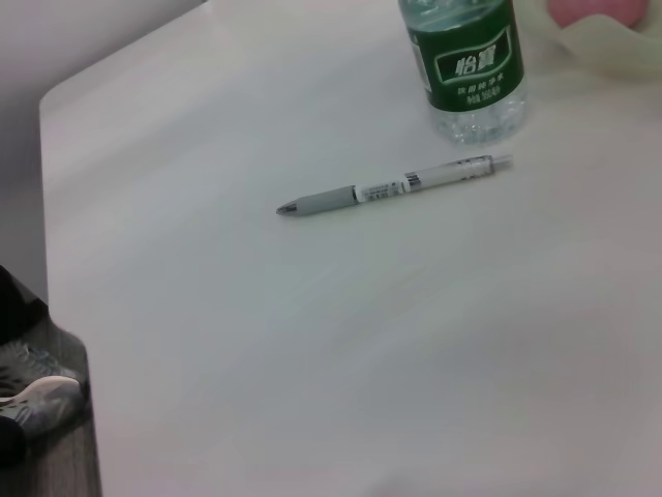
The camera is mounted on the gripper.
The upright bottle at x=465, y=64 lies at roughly 349 mm from the camera.
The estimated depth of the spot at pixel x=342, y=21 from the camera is 581 mm.
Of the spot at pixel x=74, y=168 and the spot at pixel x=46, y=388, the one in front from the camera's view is the spot at pixel x=74, y=168.
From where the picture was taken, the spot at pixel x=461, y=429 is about 269 mm away.
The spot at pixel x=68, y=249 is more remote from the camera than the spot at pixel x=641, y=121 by 122 mm.
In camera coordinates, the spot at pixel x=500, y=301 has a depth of 306 mm.
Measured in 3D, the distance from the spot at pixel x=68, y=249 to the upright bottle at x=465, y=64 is 320 mm.
